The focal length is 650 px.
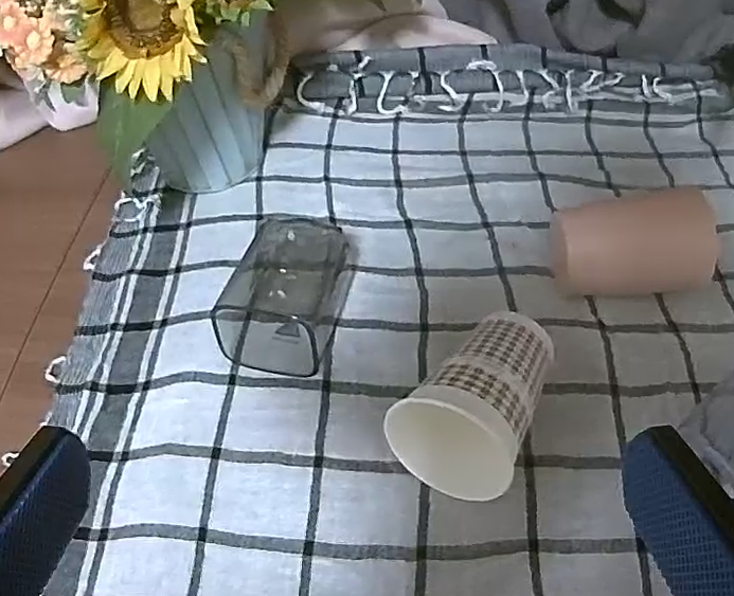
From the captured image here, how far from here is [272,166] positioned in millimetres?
575

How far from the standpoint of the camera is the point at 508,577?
0.32 meters

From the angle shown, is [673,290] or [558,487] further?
[673,290]

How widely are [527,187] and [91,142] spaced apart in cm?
45.0

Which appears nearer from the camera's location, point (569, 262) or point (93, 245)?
point (569, 262)

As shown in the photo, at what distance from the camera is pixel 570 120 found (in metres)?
0.60

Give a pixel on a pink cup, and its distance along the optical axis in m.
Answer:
(634, 244), 0.406 m

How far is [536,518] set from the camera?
339 mm

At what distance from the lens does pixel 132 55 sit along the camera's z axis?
38.1 cm

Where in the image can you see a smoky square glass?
(282, 296)

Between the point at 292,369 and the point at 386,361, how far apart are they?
0.06 m

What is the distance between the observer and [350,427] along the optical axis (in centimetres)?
38.8

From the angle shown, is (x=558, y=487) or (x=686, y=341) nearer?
(x=558, y=487)

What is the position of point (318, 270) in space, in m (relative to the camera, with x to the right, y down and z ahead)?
(-0.035, -0.019, 0.463)

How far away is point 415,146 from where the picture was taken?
584mm

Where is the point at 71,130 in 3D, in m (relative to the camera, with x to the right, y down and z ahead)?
(-0.333, -0.184, 0.662)

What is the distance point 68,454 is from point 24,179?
0.60 m

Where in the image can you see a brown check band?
(508,372)

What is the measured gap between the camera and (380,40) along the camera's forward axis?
2.072 feet

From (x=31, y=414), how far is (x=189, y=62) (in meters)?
0.26
